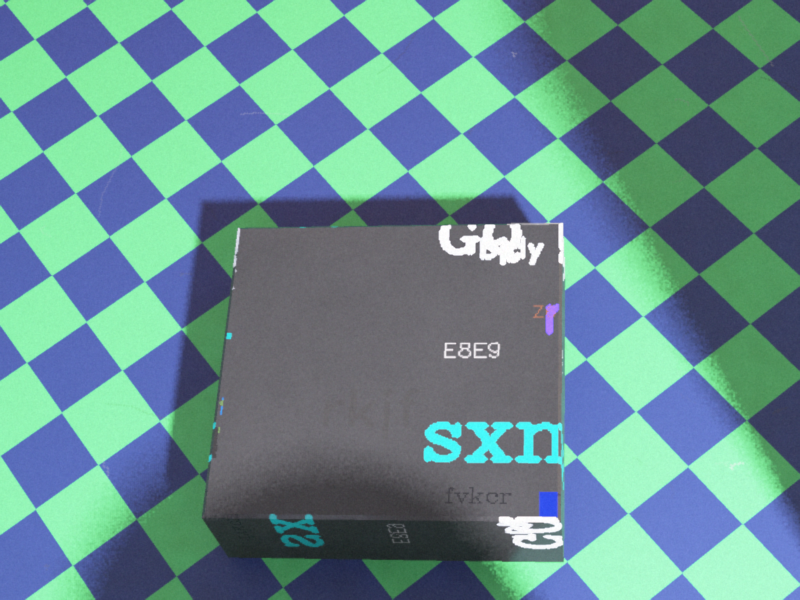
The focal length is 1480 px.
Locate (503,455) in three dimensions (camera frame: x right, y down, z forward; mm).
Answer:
(24, 35, 337)

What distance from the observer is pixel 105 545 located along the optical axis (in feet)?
1.215

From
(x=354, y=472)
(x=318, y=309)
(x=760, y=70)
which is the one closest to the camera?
(x=354, y=472)

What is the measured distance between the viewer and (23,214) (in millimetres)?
422

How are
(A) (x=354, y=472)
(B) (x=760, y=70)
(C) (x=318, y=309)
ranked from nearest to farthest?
(A) (x=354, y=472), (C) (x=318, y=309), (B) (x=760, y=70)

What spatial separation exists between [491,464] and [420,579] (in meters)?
0.039

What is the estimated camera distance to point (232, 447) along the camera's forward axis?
1.136ft

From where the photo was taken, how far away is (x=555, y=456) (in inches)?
13.21

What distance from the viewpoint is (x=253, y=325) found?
1.185ft

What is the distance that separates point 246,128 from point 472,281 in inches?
3.99

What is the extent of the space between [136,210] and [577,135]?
0.411 feet

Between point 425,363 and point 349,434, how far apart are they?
2.5 cm

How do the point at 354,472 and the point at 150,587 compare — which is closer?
the point at 354,472

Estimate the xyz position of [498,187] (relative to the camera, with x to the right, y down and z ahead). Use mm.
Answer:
(27, -31, 407)

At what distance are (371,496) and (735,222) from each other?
12.8 cm

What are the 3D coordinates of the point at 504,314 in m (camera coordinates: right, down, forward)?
(0.025, 0.003, 0.354)

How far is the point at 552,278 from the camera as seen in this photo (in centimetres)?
35.8

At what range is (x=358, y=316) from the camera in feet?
1.178

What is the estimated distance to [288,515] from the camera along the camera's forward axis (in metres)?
0.337

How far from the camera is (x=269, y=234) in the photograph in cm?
37.3

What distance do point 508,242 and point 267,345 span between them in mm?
64

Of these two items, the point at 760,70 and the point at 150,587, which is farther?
the point at 760,70

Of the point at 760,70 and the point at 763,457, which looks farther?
the point at 760,70
